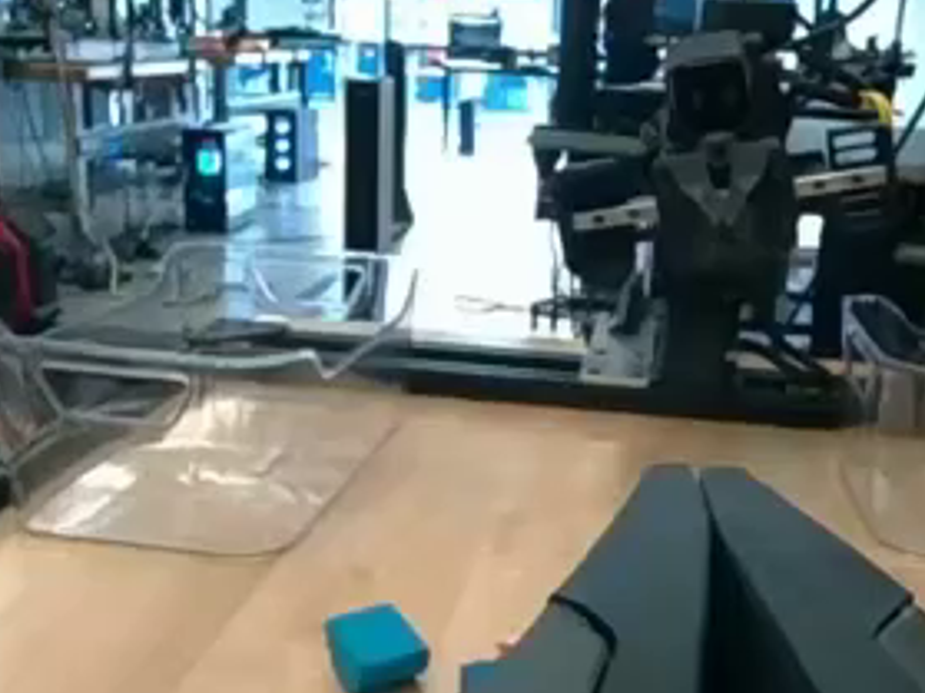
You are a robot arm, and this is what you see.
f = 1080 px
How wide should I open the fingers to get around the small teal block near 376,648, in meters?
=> Approx. 0.035 meters
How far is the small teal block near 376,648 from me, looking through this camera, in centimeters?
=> Approx. 42.4 centimeters
